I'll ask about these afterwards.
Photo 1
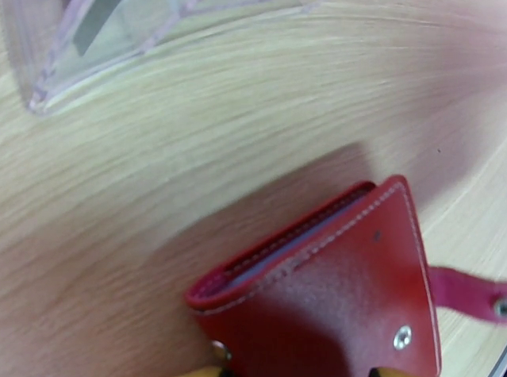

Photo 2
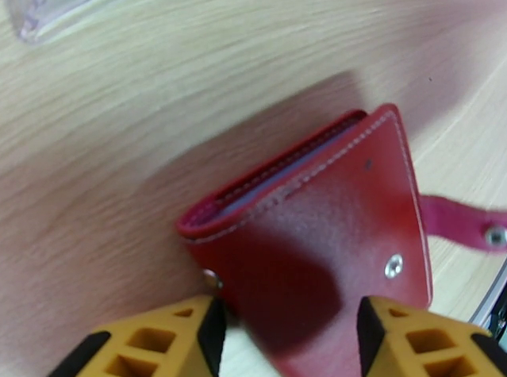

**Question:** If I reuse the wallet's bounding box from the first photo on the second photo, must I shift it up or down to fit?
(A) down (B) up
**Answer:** B

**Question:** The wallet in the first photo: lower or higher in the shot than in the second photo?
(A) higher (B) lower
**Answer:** B

